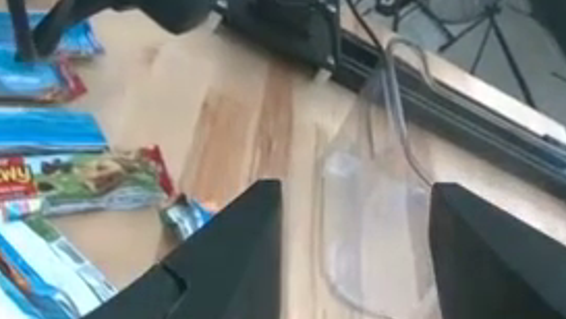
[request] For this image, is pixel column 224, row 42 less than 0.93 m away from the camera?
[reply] Yes
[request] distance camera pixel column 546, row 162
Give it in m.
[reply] 0.676 m
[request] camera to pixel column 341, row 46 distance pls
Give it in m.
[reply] 0.616 m
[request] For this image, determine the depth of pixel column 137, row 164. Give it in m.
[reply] 0.379 m
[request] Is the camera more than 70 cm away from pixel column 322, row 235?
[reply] No
